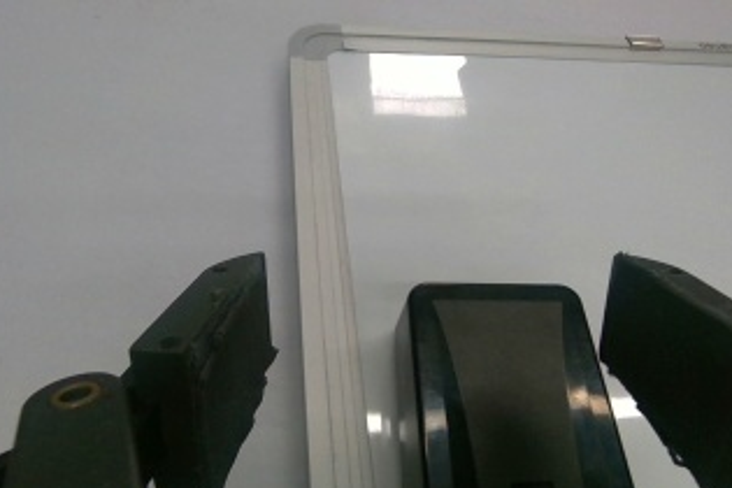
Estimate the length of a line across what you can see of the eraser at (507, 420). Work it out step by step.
Physical size ≈ 5.0 cm
Endpoints: (414, 420), (614, 420)
Size in the image = 614 − 414 = 200 px
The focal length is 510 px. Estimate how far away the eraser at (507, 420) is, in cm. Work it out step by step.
Depth = focal length × physical size ÷ size in the image = 510 × 5.0 ÷ 200 = 12.8 cm
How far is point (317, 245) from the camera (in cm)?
17.1
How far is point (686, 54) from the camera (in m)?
0.26
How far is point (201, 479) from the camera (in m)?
0.07
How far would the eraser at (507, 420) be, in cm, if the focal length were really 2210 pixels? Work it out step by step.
Depth = focal length × physical size ÷ size in the image = 2210 × 5.0 ÷ 200 = 55.2 cm
